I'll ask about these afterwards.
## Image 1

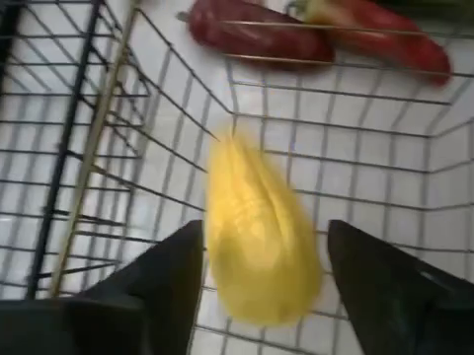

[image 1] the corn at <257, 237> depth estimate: 5.8 inches
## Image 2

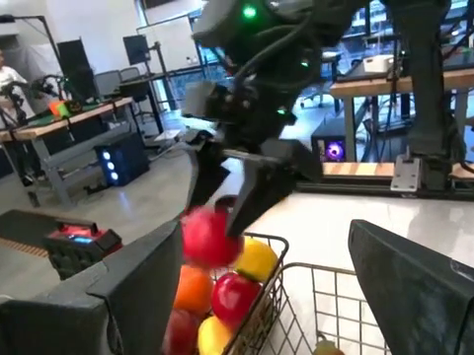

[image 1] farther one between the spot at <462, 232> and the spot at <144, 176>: the spot at <144, 176>
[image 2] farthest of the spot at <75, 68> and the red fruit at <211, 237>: the spot at <75, 68>
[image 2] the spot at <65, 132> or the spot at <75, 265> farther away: the spot at <65, 132>
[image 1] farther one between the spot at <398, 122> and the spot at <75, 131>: the spot at <75, 131>
